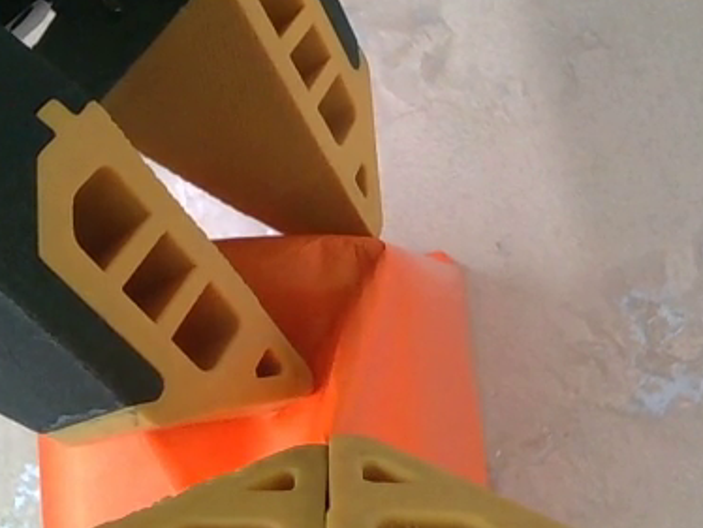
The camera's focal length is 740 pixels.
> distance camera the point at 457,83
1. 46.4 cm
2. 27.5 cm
2. 27.5 cm
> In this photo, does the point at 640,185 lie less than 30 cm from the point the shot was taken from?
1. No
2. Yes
2. Yes
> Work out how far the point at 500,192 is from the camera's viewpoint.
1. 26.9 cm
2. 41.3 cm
1. 26.9 cm
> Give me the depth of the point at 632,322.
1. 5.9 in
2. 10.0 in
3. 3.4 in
2. 10.0 in
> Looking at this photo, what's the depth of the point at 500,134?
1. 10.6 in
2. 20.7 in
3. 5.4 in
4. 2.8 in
1. 10.6 in
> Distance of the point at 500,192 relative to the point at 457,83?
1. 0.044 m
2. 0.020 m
1. 0.044 m
